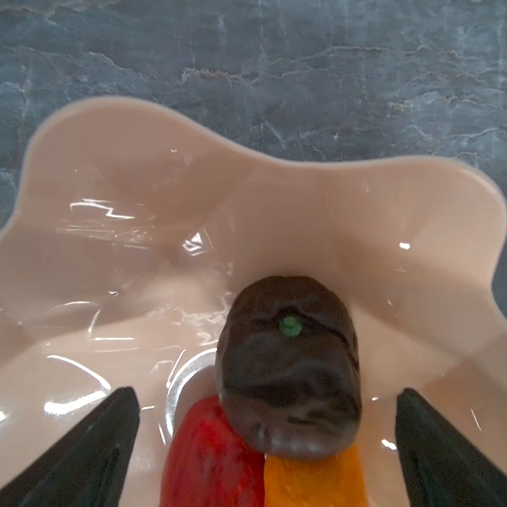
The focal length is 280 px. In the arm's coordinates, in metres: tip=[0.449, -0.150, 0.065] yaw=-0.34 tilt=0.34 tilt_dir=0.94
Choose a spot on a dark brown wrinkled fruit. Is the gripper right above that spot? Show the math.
Dark brown wrinkled fruit: pixel (291, 363)
Spot straight below the gripper: (260, 409)
Offset right in the picture ≈ 0.010 m
Offset up in the picture ≈ 0.017 m
Picture right, in the arm's axes = (cos(yaw), sin(yaw)) = (cos(-0.34), sin(-0.34)) = (0.943, -0.333)
Picture up, in the arm's axes = (-sin(yaw), cos(yaw)) = (0.333, 0.943)
Move = offset right × picture right + offset up × picture up = 0.010 × (0.943, -0.333) + 0.017 × (0.333, 0.943) = (0.015, 0.013) m
Goal = tip + move = (0.449, -0.150) + (0.015, 0.013) = (0.464, -0.137) m
Distance to move = √(0.015² + 0.013²) = 0.01985 m
Lined up (within 0.02 m)? 0.01985 < 0.02, so yes
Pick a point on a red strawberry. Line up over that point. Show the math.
Red strawberry: pixel (208, 457)
Spot straight below the gripper: (260, 409)
Offset right in the picture ≈ -0.019 m
Offset up in the picture ≈ -0.028 m
Picture right, in the arm's axes = (cos(yaw), sin(yaw)) = (cos(-0.34), sin(-0.34)) = (0.943, -0.333)
Picture up, in the arm's axes = (-sin(yaw), cos(yaw)) = (0.333, 0.943)
Move = offset right × picture right + offset up × picture up = -0.019 × (0.943, -0.333) + (-0.028) × (0.333, 0.943) = (-0.027, -0.020) m
Goal = tip + move = (0.449, -0.150) + (-0.027, -0.020) = (0.422, -0.170) m
Distance to move = √((-0.027)² + (-0.020)²) = 0.034 m
Lined up to begin with (within 0.02 m)? 0.034 ≥ 0.02, so no
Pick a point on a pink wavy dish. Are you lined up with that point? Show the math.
Pink wavy dish: pixel (116, 211)
Spot straight below the gripper: (260, 409)
Offset right in the picture ≈ -0.044 m
Offset up in the picture ≈ 0.061 m
Picture right, in the arm's axes = (cos(yaw), sin(yaw)) = (cos(-0.34), sin(-0.34)) = (0.943, -0.333)
Picture up, in the arm's axes = (-sin(yaw), cos(yaw)) = (0.333, 0.943)
Move = offset right × picture right + offset up × picture up = -0.044 × (0.943, -0.333) + 0.061 × (0.333, 0.943) = (-0.021, 0.072) m
Goal = tip + move = (0.449, -0.150) + (-0.021, 0.072) = (0.428, -0.078) m
Distance to move = √((-0.021)² + 0.072²) = 0.075 m
Lined up (within 0.02 m)? 0.075 ≥ 0.02, so no
